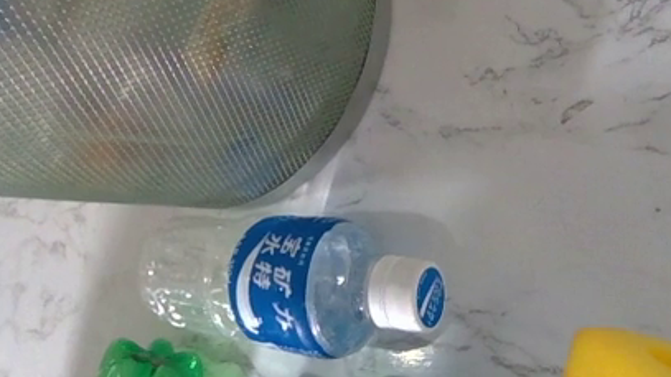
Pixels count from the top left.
Prompt: More than 3.2 inches wide: is that true of the bottle seen at <307, 285>? Reply YES or NO.
Response: NO

Prompt: What's the camera's distance to the bottle seen at <307, 285>? [inches] No need to be exact. Just the number.
Response: 11

Prompt: Between the bottle seen at <307, 285> and the blue label seen at <277, 247>, how far is it? [inches] No need to be exact. Just the number.
Response: 1

